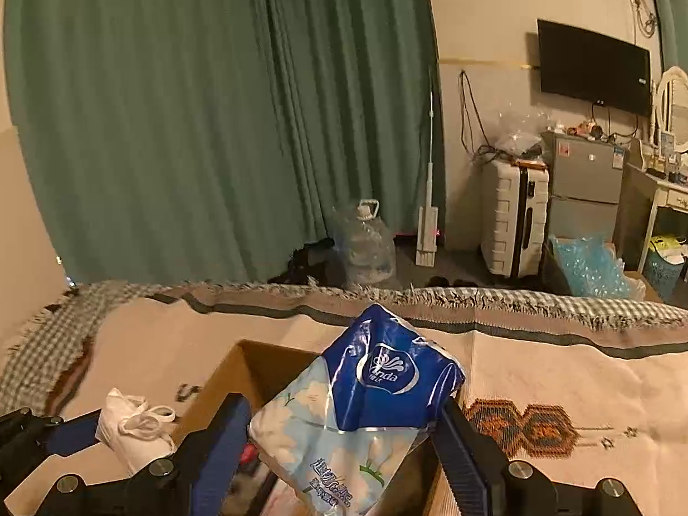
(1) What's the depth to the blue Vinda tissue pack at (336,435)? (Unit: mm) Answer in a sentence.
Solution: From the viewpoint of this photo, the blue Vinda tissue pack at (336,435) is 103mm away.
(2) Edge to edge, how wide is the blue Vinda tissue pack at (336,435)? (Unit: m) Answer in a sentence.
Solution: The blue Vinda tissue pack at (336,435) measures 0.044m across.
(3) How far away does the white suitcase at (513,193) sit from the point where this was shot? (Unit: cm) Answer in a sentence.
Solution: Along the camera's viewing axis, the white suitcase at (513,193) is 136.8cm out.
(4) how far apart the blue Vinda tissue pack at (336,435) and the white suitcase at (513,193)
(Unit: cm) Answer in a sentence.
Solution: The distance of the blue Vinda tissue pack at (336,435) from the white suitcase at (513,193) is about 159.8cm.
